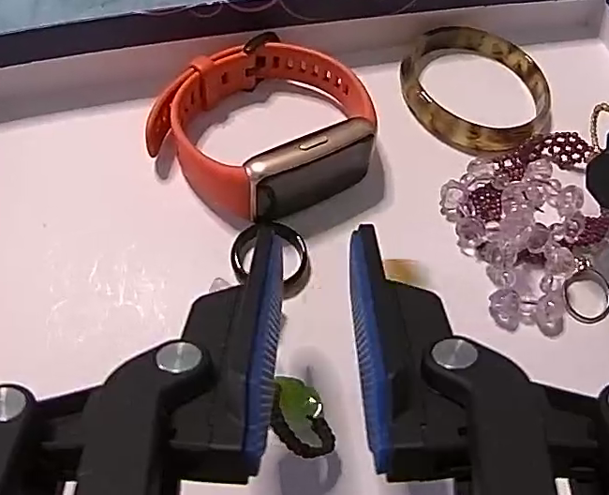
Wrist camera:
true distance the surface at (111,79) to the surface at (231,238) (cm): 7.5
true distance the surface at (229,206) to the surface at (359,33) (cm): 9.2
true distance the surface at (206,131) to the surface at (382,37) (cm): 8.1
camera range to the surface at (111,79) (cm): 19.2
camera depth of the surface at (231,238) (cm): 17.6
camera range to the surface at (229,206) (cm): 17.4
